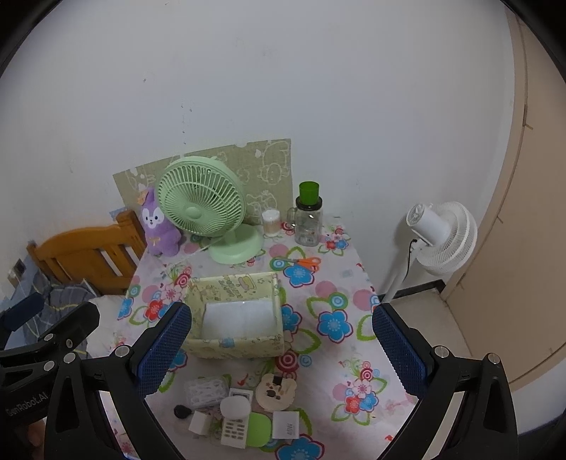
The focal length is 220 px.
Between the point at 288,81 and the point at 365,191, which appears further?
the point at 365,191

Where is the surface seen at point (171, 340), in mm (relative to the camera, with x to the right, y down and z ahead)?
(-51, 46, 85)

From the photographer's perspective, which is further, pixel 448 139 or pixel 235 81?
pixel 448 139

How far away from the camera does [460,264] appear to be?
54.6 centimetres

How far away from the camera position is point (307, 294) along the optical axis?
0.513 m

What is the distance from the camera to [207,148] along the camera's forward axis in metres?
0.556

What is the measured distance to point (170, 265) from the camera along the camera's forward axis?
618 millimetres

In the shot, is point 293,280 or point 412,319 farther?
point 412,319

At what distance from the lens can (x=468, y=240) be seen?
0.519 metres

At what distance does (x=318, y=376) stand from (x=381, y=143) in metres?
0.668

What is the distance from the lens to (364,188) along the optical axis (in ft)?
2.287

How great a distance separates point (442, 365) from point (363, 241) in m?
0.857

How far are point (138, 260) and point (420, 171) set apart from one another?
1180mm

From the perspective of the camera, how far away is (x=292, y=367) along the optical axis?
15.02 inches

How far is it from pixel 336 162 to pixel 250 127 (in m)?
0.283

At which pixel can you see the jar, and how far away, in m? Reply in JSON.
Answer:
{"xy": [309, 223], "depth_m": 0.585}

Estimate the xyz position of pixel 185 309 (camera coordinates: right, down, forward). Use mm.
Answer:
(-50, 35, 103)

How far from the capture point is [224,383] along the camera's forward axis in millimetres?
351
